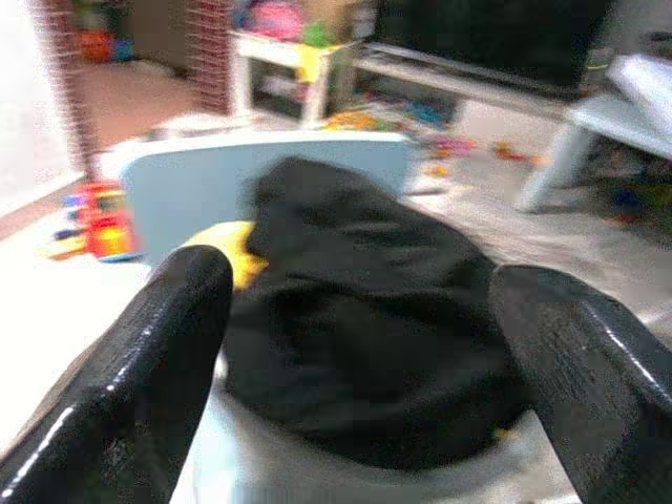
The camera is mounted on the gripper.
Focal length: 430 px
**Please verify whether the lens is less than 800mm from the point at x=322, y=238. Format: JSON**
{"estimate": true}

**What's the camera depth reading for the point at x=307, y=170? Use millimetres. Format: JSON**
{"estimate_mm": 343}

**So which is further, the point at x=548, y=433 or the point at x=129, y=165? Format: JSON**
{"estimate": "point at x=129, y=165"}

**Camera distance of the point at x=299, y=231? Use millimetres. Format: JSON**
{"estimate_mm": 316}

